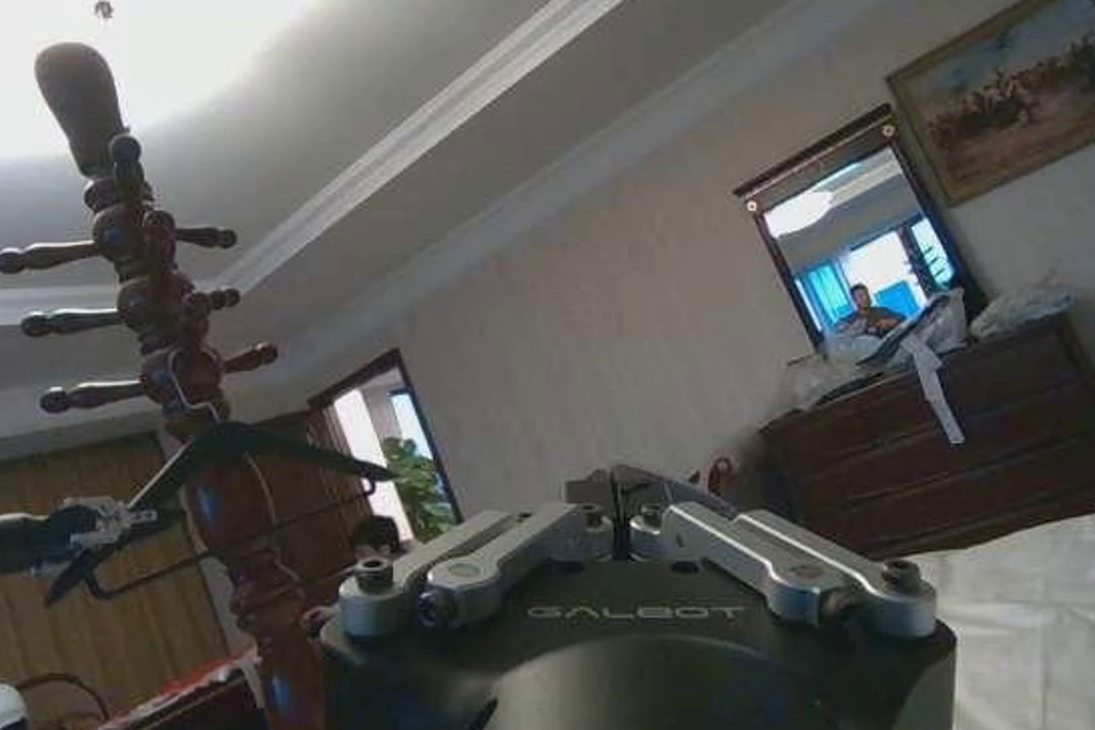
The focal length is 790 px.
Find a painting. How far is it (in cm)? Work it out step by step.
Pixel: (1053, 75)
Edge pixels: (991, 19), (1061, 155)
Size in the image = sqrt((1061 - 991)^2 + (155 - 19)^2) = 153 px
Physical size ≈ 60.0 cm
Distance from the camera = focal length * physical size / size in the image = 790 * 60.0 / 153 = 309.8 cm
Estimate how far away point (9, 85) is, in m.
2.16
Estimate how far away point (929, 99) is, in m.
3.21
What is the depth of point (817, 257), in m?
3.48
